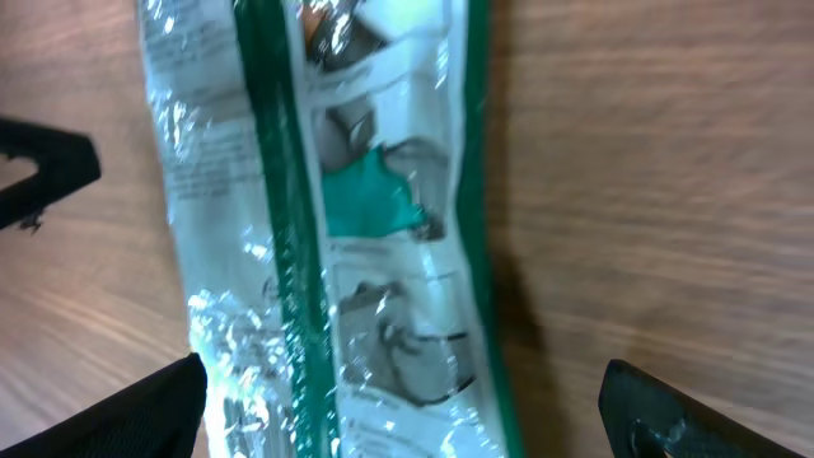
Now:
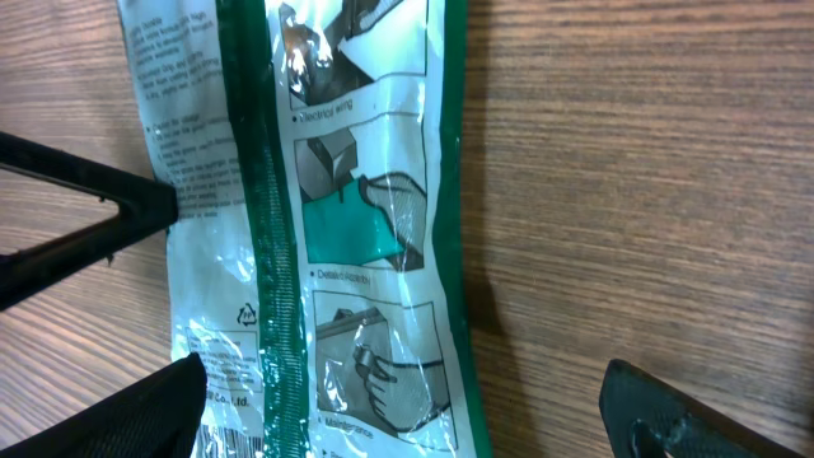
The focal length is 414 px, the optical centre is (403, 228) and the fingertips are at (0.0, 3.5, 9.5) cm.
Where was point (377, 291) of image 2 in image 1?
[398, 264]
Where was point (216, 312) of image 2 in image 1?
[239, 288]
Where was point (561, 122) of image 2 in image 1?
[601, 75]
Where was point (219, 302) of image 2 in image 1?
[240, 278]
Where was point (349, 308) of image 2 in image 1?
[371, 281]
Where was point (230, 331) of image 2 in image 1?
[256, 306]
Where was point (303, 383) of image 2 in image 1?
[328, 357]
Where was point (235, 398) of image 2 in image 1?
[265, 371]
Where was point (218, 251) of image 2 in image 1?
[232, 228]
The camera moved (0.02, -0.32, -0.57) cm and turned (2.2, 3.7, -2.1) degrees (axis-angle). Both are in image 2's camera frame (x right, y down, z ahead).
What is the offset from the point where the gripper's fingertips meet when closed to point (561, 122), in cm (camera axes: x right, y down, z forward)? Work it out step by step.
Same point in image 1: (601, 75)
Lens distortion: small
Corrected for the turn = (601, 75) rotated by (-2.2, -3.7, 2.1) degrees = (572, 103)
Disparity in y = 103 - 122 = -19 px
Pixels from centre = 103 - 228 = -125 px
Depth = (focal length * move down - pixels from centre * move ahead) / disparity = (414 * (-0.32) - (-125) * (-0.57)) / (-19) = (-132.48 - 71.25) / (-19) = -203.73 / (-19) = 10.7 cm
Right of the camera = (x - centre x) * depth / focal length = (561 - 403) * 10.7 / 414 = 4.1 cm
Down from the camera = (y - centre y) * depth / focal length = (122 - 228) * 10.7 / 414 = -2.7 cm
From the fingertips = (right, down, depth) - fingertips = (4.1, -2.7, 10.7) - (0.0, 3.5, 9.5) = (4.1, -6.2, 1.2) cm
Between the fingers? no
